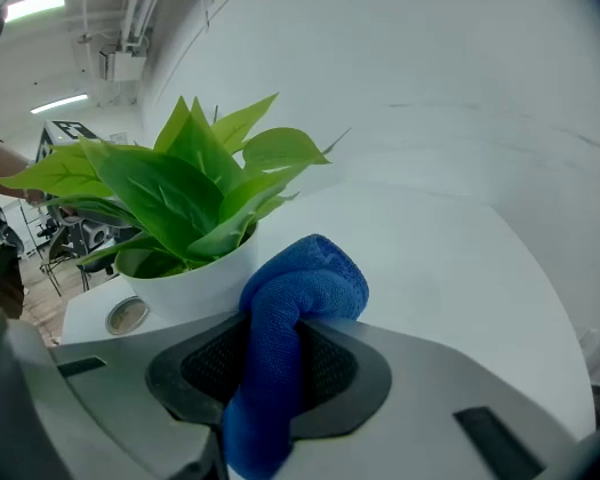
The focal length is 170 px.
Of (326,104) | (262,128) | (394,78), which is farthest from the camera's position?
(262,128)

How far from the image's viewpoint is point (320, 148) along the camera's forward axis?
2.423 ft

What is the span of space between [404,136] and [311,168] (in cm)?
43.9

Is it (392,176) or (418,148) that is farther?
(392,176)

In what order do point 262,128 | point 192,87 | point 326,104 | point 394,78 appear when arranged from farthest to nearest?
point 192,87 → point 262,128 → point 326,104 → point 394,78

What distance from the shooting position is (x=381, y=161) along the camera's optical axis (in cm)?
61.4

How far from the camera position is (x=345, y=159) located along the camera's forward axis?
69.6cm

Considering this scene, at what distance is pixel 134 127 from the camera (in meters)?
2.69

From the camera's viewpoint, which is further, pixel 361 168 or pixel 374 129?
pixel 361 168

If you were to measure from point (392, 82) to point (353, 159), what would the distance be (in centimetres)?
33.2

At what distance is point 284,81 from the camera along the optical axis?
666 millimetres

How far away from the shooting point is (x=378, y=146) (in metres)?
0.59

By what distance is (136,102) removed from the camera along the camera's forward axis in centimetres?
241.8

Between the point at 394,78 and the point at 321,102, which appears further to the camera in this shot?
the point at 321,102

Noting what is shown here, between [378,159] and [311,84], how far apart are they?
45.4 centimetres

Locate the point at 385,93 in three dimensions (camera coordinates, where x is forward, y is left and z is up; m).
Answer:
(0.480, -0.328, 0.517)

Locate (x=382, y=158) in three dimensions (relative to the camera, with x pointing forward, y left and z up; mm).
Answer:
(605, -324, 307)

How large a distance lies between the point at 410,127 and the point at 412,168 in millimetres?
147

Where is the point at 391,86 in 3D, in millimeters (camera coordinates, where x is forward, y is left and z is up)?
(457, -346, 532)

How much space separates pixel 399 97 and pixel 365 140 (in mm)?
204

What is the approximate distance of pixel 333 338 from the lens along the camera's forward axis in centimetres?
7.3

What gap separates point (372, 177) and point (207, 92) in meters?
1.46

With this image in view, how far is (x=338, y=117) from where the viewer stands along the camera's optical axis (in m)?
0.62
